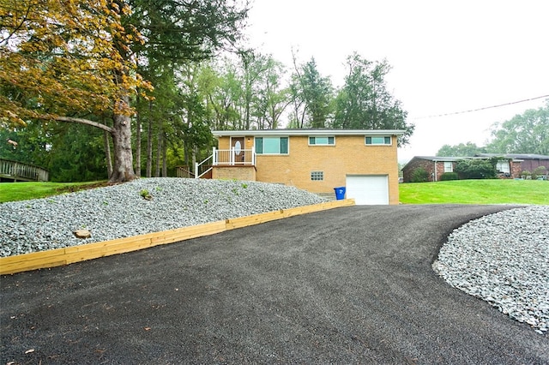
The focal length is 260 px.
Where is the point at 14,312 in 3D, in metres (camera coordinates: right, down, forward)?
(-2.57, 1.28, 2.52)

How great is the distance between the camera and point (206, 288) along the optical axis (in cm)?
310

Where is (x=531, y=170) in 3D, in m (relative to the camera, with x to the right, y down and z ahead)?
(28.91, -1.40, 28.70)

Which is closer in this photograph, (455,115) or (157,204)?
(157,204)

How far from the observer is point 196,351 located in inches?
77.0

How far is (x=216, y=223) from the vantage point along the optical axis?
6.16 metres

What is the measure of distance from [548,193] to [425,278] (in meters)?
19.9

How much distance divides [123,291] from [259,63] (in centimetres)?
2715

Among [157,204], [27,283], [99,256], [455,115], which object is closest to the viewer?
[27,283]

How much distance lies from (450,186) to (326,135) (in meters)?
11.2

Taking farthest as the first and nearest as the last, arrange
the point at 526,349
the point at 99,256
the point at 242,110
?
the point at 242,110 → the point at 99,256 → the point at 526,349

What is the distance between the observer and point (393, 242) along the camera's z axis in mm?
5059

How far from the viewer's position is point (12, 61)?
444 centimetres

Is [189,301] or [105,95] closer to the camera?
[189,301]

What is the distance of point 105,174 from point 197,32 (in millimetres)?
18797

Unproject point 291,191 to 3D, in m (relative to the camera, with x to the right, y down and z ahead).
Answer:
(0.71, 0.38, 10.81)

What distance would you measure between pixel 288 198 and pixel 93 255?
6.58 meters

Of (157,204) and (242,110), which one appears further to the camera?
(242,110)

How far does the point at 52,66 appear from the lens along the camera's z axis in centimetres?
501

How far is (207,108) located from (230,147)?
34.9 feet

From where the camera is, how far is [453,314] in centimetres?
259

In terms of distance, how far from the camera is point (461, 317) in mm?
2527

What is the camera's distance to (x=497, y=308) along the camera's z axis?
2709 millimetres
